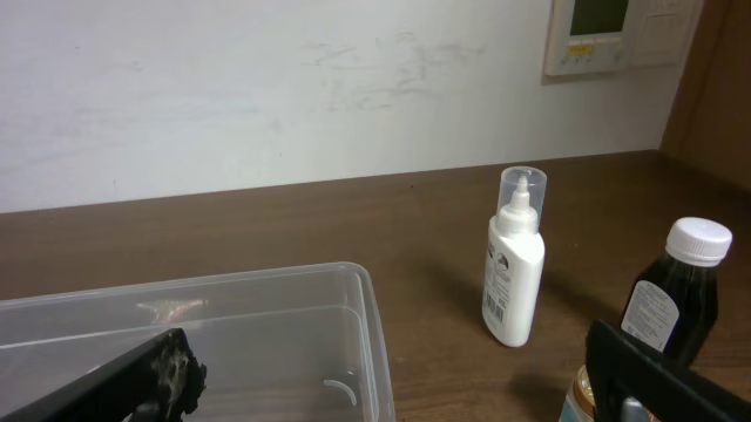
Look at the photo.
If the gripper were directly over the dark bottle near 669,318 but should be over the white bottle near 514,257, which way should it shift to correct the error, right or left?
left
If I draw an arrow from the dark bottle near 669,318 to the gripper, does it point left or right?
left
Suppose the photo fades out column by column, beginning on the right. Is the white bottle near 514,257 gone before the middle of the picture?
yes
